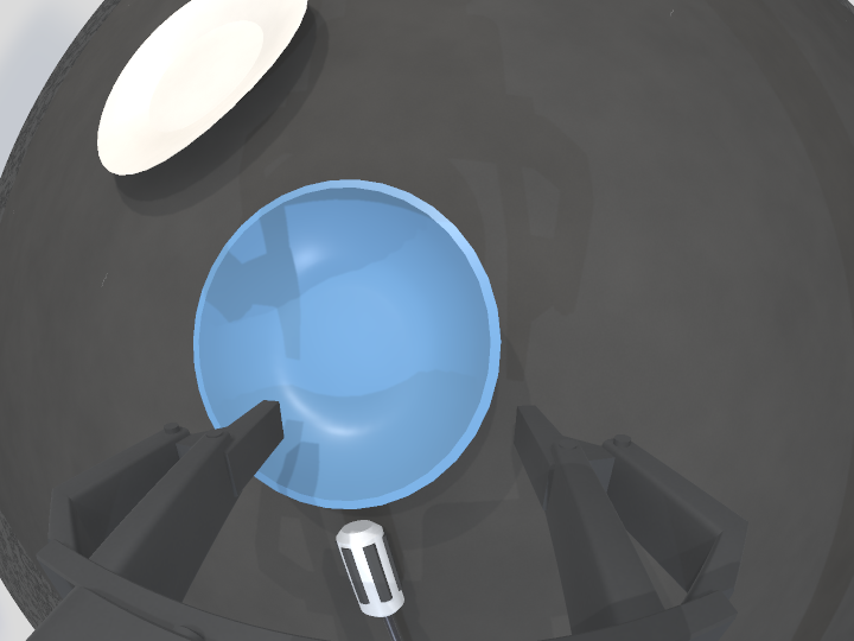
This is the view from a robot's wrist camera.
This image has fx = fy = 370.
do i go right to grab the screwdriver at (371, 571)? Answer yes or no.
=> No
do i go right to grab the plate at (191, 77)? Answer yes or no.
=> No
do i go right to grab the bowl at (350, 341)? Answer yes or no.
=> No
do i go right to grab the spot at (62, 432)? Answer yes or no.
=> No
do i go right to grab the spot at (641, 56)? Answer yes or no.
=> Yes
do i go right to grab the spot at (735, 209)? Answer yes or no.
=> Yes
